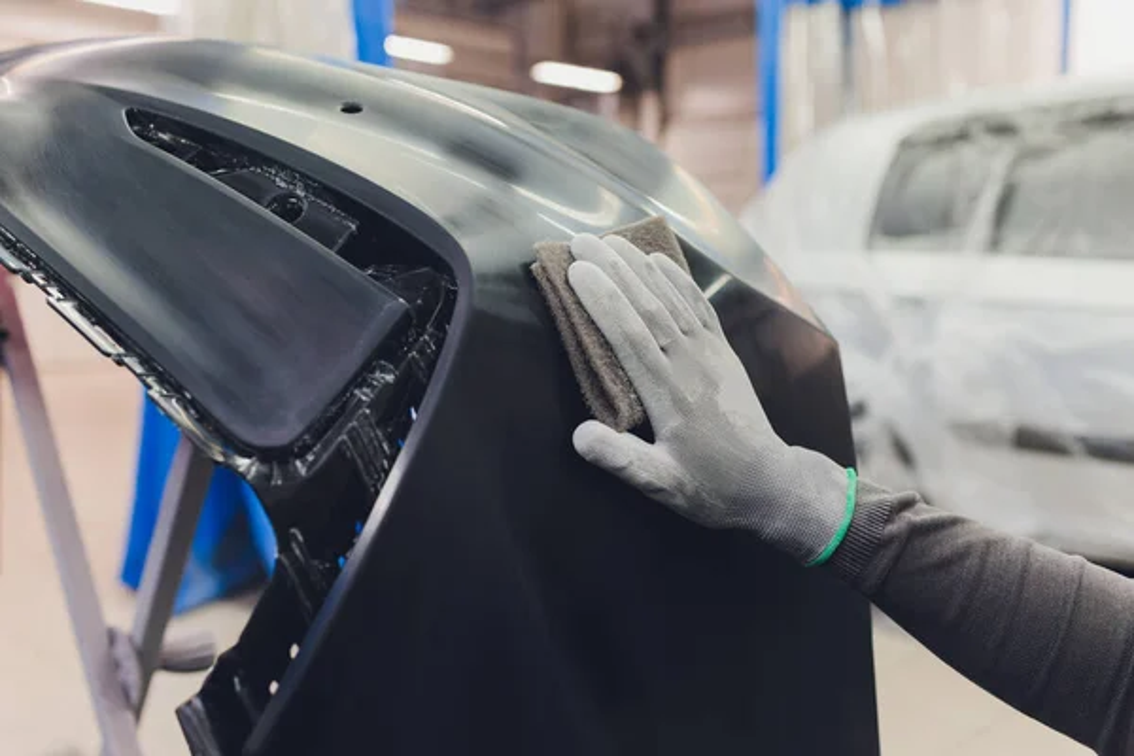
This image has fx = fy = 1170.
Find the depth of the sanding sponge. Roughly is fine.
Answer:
Roughly 656 mm
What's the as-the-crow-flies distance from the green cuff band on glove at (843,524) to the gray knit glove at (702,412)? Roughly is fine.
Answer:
Roughly 106 mm
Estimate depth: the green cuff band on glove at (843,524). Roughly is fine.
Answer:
Roughly 670 mm
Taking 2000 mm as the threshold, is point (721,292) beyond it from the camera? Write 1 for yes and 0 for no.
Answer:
0
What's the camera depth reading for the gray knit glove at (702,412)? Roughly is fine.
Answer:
Roughly 659 mm
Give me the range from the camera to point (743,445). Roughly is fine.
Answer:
Roughly 662 mm
